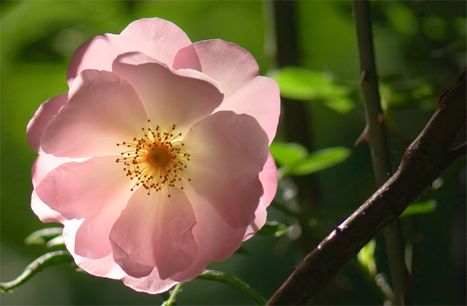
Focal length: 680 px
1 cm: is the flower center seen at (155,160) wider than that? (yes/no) Yes.
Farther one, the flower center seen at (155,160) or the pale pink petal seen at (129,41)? The flower center.
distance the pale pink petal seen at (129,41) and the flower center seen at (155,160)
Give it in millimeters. Approximately 49 mm.
